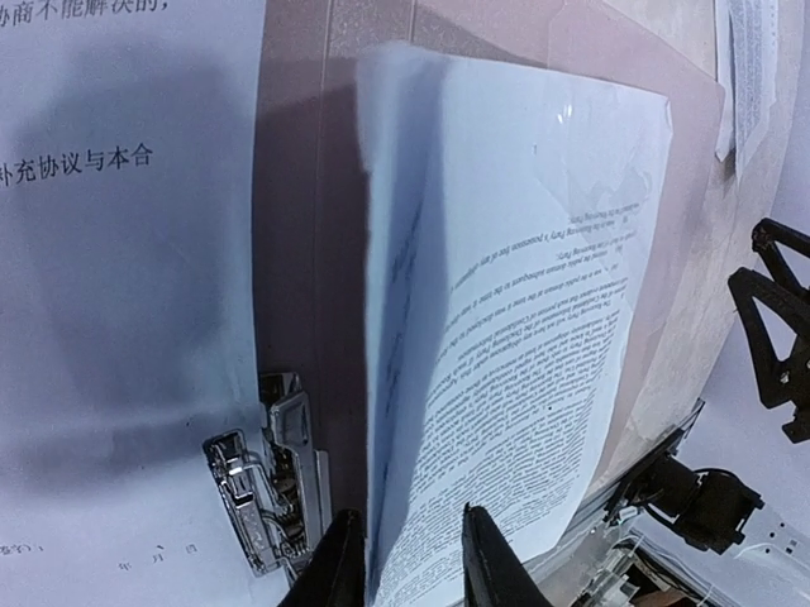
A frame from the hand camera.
Along the tool axis, the metal clip @ [274, 492] sits beyond the tool tip by 1.9 cm.
The end effector reaches the printed page @ [128, 95] with its fingertips after moving 4.9 cm left, 9.3 cm up and 0.8 cm forward.
To line up with the metal clip @ [274, 492], the gripper must shift left.
